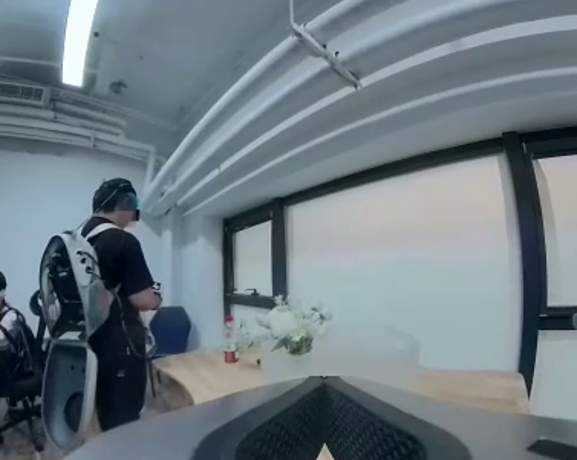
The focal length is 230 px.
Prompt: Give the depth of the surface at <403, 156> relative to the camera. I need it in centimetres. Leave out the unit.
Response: 118

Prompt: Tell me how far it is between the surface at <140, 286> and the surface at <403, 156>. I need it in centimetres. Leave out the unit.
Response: 145

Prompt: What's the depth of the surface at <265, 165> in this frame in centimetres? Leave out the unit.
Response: 168

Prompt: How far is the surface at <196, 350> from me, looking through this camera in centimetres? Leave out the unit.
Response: 109

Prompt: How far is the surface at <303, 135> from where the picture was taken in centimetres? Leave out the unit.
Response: 140

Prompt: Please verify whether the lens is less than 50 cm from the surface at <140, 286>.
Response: no

